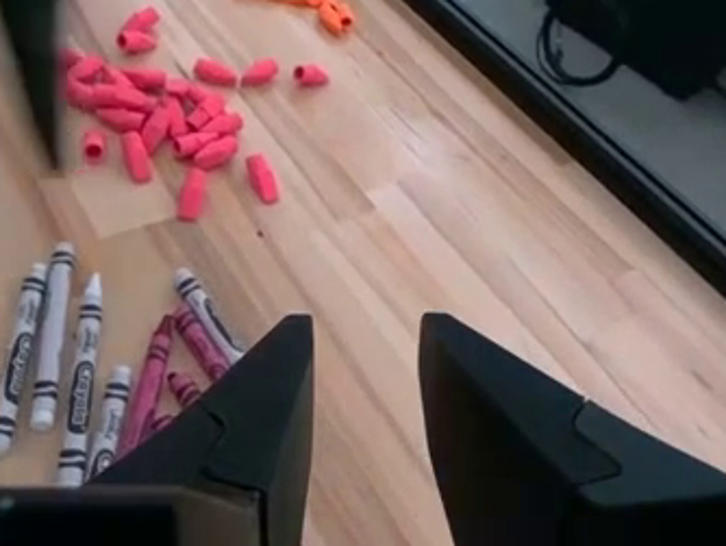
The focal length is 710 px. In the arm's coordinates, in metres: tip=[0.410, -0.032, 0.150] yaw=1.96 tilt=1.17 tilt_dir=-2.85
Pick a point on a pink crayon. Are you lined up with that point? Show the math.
Pink crayon: at (159, 351)
Where the gripper would land if lowered vertically: below the picture
Offset right in the picture ≈ -0.036 m
Offset up in the picture ≈ 0.096 m
Picture right, in the arm's axes = (cos(yaw), sin(yaw)) = (cos(1.96), sin(1.96)) = (-0.379, 0.925)
Picture up, in the arm's axes = (-sin(yaw), cos(yaw)) = (-0.925, -0.379)
Move = offset right * picture right + offset up * picture up = -0.036 * (-0.379, 0.925) + 0.096 * (-0.925, -0.379) = (-0.075, -0.070) m
Target = tip + move = (0.410, -0.032) + (-0.075, -0.070) = (0.335, -0.102) m
Distance to move = sqrt((-0.075)^2 + (-0.070)^2) = 0.103 m
Lined up (within 0.02 m)? 0.103 >= 0.02, so no
